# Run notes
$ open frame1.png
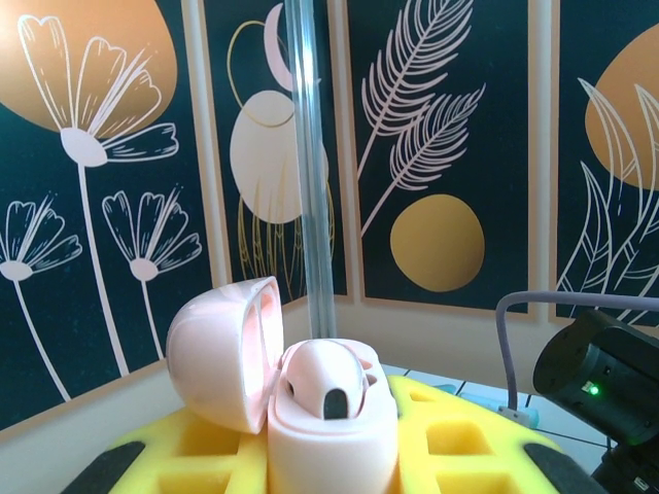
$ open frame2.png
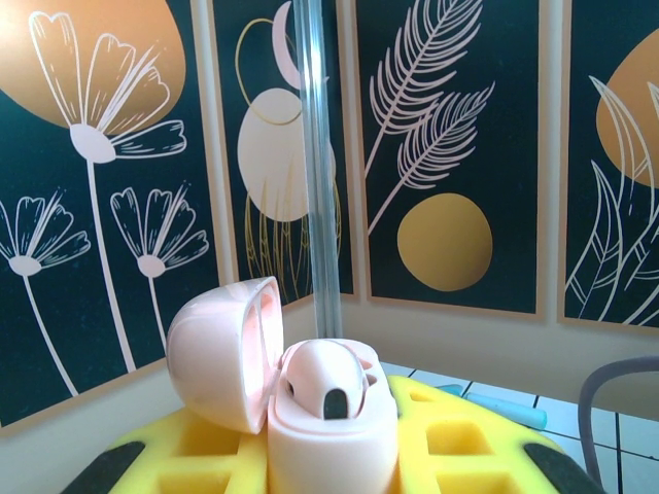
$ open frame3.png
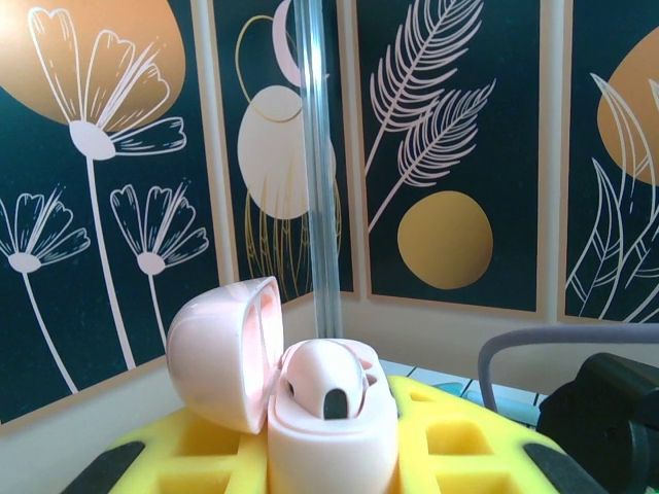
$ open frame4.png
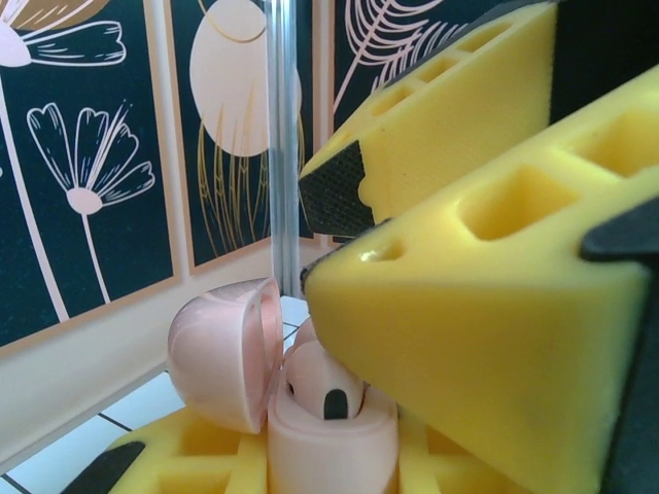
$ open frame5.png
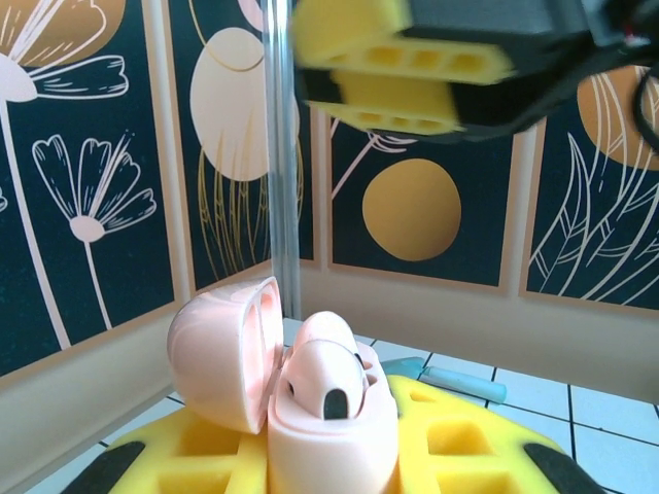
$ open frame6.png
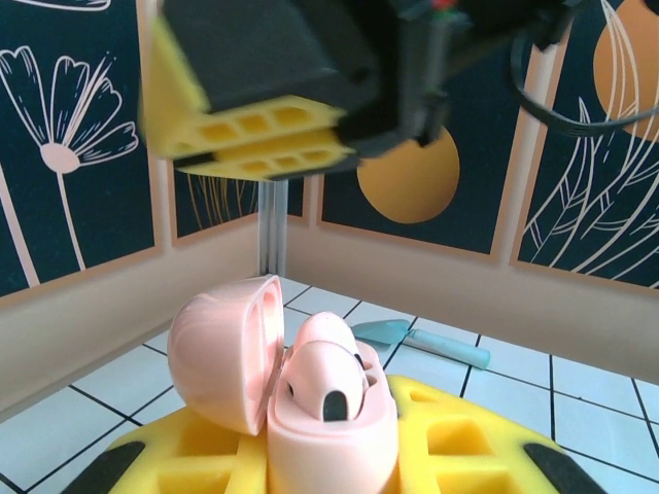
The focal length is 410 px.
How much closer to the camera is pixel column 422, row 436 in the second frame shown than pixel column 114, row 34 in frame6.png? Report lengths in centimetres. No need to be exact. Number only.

40

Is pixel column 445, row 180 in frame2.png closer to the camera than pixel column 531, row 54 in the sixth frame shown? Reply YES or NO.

NO

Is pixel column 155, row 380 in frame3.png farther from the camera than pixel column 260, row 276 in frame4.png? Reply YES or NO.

NO

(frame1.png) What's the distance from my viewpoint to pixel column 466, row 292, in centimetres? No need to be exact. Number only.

73

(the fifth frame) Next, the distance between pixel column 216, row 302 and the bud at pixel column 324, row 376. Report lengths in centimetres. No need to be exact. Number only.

2

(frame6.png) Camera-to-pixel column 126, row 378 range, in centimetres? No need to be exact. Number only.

48

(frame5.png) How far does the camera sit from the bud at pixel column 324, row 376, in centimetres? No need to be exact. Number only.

6

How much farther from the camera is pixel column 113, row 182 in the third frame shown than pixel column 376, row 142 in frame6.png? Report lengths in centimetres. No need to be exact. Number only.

37

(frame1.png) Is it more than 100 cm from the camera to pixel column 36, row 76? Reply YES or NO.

NO

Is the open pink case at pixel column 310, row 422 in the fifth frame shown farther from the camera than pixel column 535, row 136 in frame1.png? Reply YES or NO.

NO

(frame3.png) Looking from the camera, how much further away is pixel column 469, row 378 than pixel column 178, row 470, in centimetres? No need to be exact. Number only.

69

